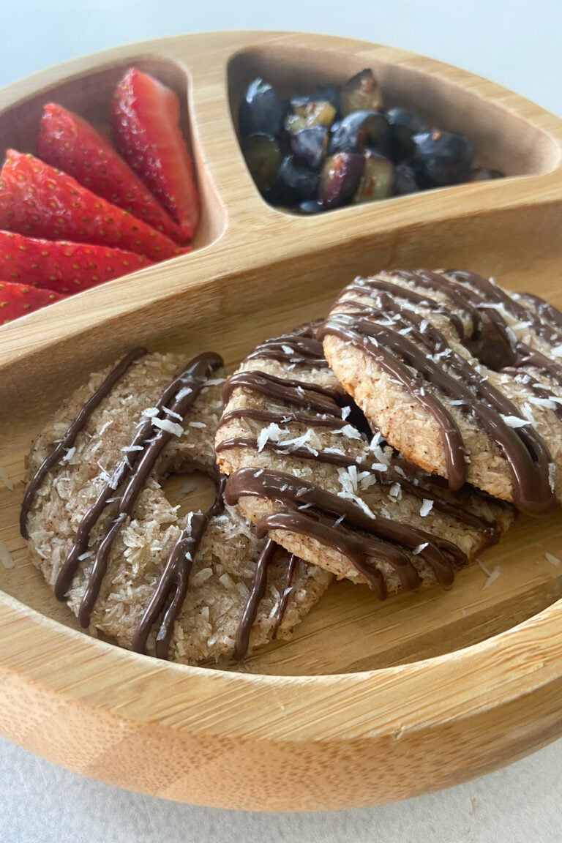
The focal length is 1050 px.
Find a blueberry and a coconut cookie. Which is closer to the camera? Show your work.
Blueberry: pixel (441, 159), depth ≈ 24.4 cm
Coconut cookie: pixel (148, 533), depth ≈ 18.8 cm
Compare the depths: 18.8 < 24.4
Answer: coconut cookie
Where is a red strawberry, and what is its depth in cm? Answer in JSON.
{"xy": [155, 143], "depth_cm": 24.5}
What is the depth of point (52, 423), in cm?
20.6
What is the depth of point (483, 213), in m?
0.233
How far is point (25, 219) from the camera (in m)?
0.228
